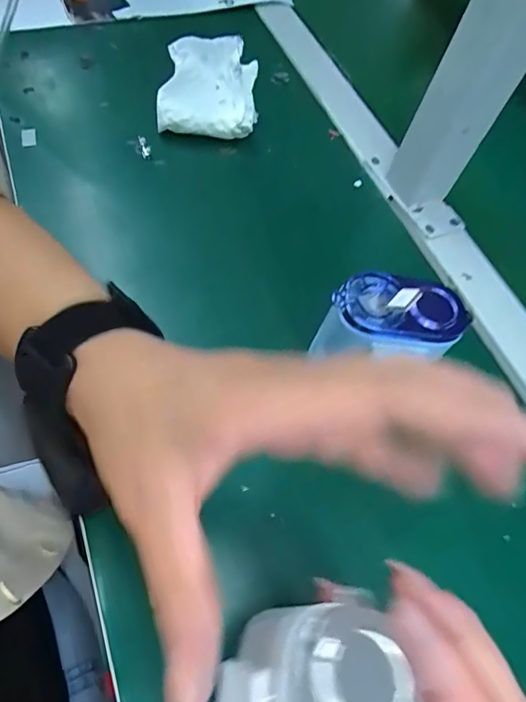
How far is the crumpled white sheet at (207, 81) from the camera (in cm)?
41.3
